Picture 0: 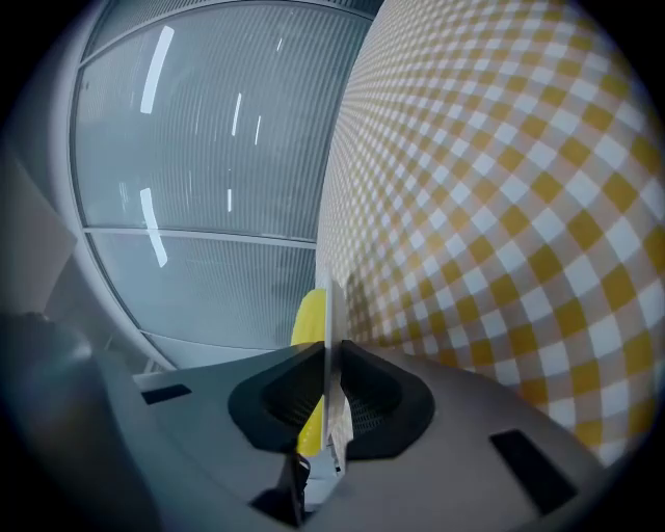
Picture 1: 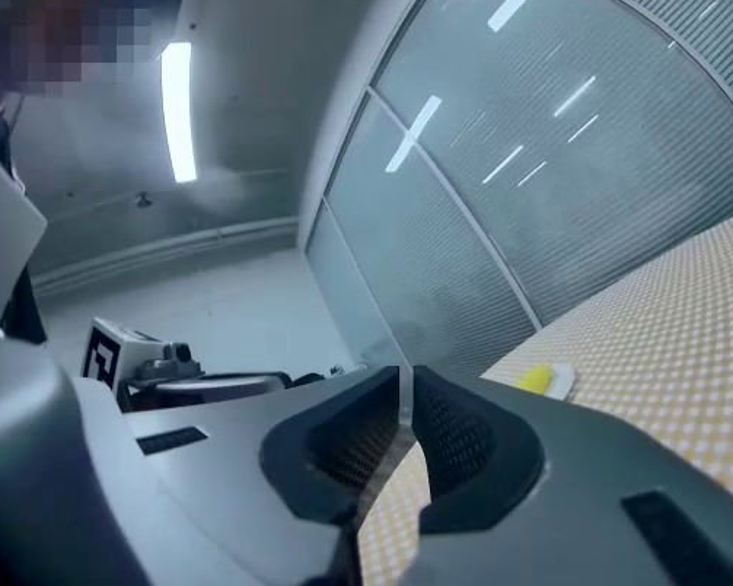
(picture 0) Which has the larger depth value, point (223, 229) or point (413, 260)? For point (223, 229) versus point (413, 260), the deeper object is point (223, 229).
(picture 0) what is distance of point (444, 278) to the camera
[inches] Along the camera's viewing axis, point (444, 278) is 2.9 inches out.
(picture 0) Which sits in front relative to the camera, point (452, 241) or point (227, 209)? The nearer to the camera, of point (452, 241) and point (227, 209), is point (452, 241).
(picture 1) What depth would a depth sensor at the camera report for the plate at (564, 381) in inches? The camera is separated from the plate at (564, 381) by 10.7 inches.
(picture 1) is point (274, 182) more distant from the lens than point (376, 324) yes
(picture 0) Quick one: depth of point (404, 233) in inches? The z-distance from the camera to point (404, 233) is 4.3 inches.
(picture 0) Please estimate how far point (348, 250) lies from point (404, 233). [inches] The real-world distance between point (348, 250) and point (404, 233) is approximately 4.5 inches.
